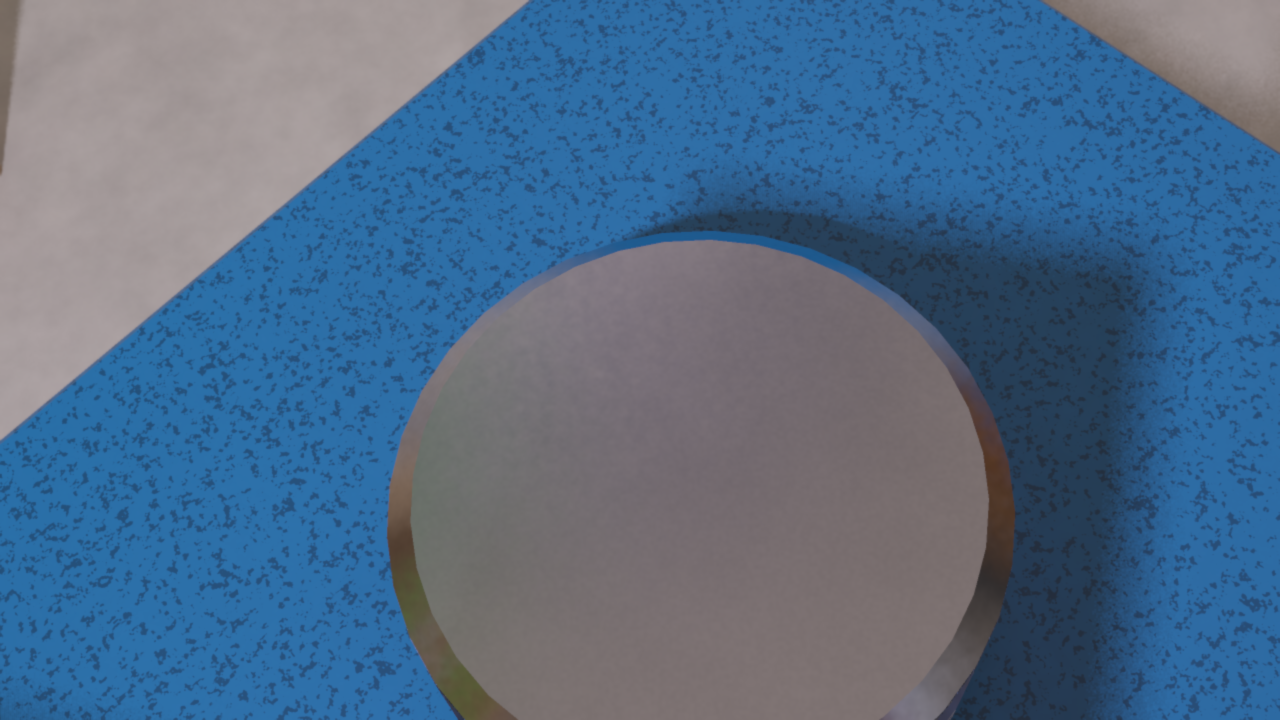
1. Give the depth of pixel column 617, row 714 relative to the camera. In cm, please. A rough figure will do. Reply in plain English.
I'd say 19 centimeters.
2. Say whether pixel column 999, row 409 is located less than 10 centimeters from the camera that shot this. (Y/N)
N
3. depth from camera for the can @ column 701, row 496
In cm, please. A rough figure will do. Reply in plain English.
I'd estimate 21 centimeters.
